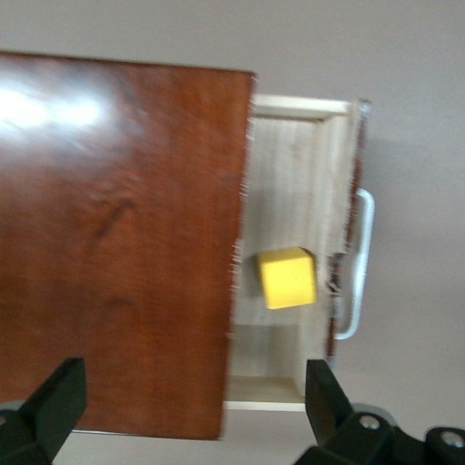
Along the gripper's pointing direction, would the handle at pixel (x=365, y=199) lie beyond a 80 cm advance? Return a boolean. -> false
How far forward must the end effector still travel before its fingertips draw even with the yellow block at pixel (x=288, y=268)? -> 22.3 cm
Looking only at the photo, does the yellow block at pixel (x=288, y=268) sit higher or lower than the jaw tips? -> higher
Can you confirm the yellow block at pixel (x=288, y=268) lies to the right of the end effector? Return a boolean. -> true
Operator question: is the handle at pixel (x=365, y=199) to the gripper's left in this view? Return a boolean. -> false
